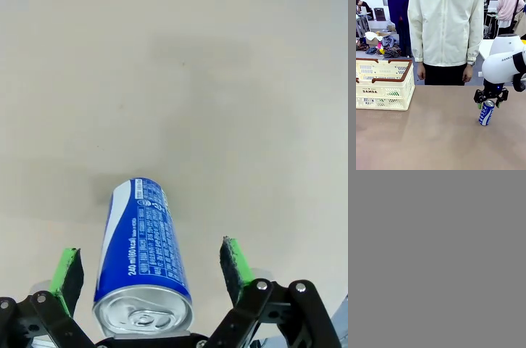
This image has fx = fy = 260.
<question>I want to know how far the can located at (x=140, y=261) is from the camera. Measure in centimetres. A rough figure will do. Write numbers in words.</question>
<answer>twelve centimetres</answer>
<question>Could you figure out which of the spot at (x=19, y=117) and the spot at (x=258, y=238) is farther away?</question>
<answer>the spot at (x=258, y=238)</answer>
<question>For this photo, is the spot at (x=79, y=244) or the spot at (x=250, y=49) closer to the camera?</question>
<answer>the spot at (x=250, y=49)</answer>
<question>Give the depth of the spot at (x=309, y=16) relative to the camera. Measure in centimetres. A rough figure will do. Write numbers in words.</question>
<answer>nineteen centimetres</answer>
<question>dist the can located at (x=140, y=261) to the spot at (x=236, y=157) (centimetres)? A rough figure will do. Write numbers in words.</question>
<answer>fifteen centimetres</answer>
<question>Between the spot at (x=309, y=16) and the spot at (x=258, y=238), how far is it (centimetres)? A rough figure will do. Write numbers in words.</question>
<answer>twenty-four centimetres</answer>
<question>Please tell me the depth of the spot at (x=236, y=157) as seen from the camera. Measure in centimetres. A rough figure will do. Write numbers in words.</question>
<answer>twenty-four centimetres</answer>
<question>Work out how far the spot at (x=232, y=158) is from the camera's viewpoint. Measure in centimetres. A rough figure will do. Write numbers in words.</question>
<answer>twenty-four centimetres</answer>
